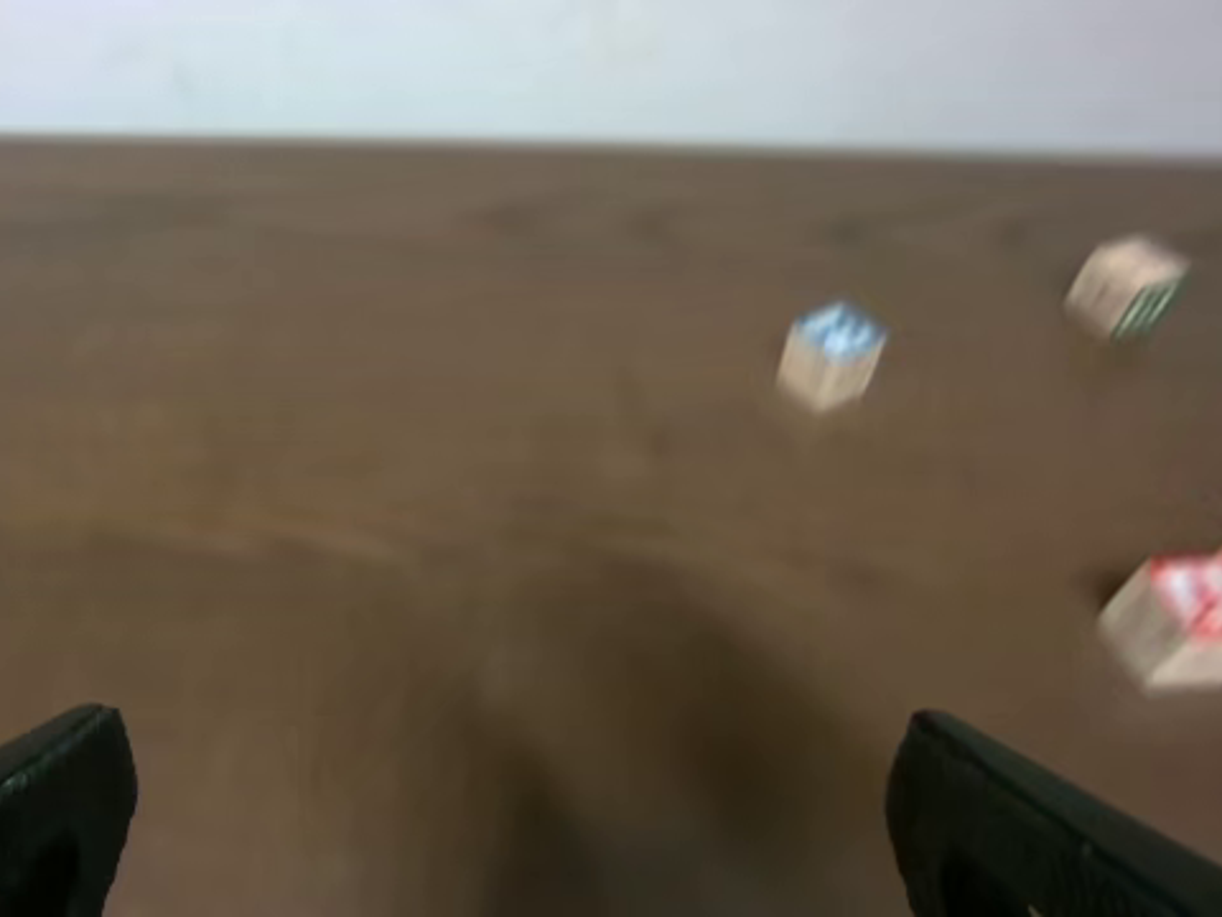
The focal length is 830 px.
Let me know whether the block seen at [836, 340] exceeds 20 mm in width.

yes

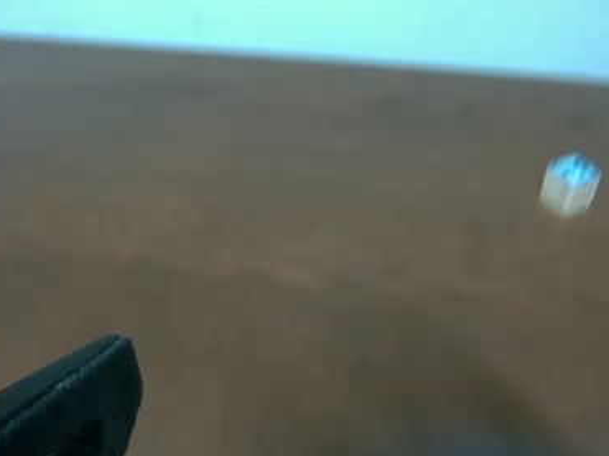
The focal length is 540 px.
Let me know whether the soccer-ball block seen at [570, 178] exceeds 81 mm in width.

no

